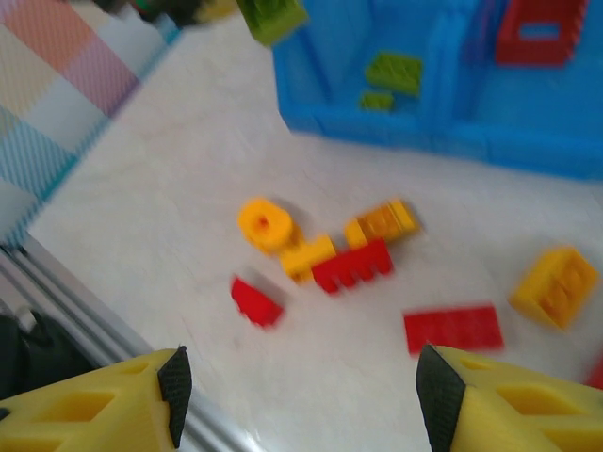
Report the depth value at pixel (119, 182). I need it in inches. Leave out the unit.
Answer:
20.0
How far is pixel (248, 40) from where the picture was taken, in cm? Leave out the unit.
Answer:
54.1
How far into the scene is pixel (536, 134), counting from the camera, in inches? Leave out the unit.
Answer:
10.4
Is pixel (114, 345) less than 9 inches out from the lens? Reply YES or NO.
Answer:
NO.
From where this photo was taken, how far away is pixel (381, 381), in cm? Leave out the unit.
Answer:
28.2
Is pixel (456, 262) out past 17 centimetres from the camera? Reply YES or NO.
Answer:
YES.
